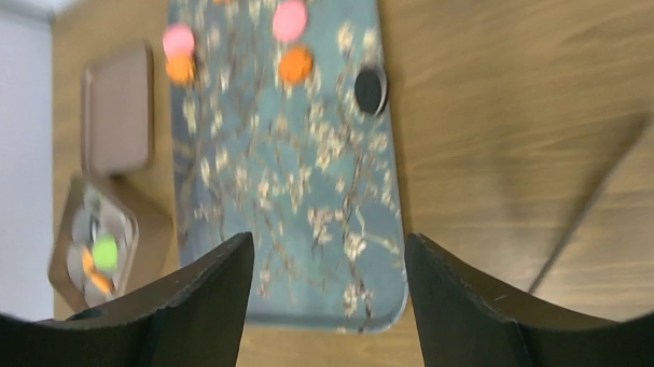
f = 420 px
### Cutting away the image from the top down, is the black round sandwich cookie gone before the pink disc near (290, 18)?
No

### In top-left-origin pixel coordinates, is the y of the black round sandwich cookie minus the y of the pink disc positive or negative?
Positive

